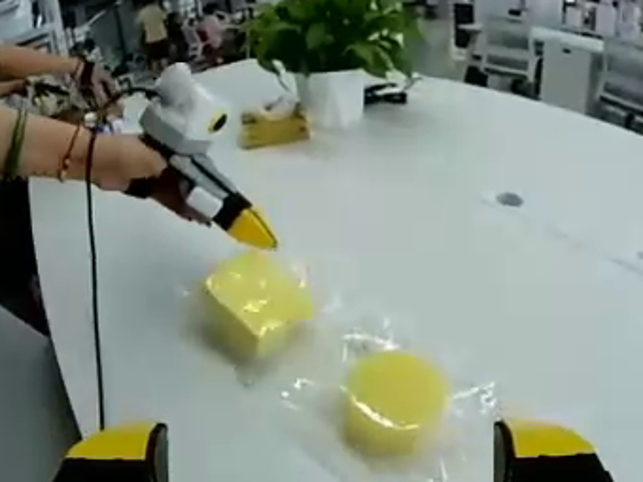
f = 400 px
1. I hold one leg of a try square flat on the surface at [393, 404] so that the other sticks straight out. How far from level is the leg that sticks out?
87°
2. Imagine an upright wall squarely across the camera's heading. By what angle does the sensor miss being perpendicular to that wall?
55°
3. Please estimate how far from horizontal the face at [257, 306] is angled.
2°
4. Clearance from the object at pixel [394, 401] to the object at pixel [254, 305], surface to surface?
3 inches
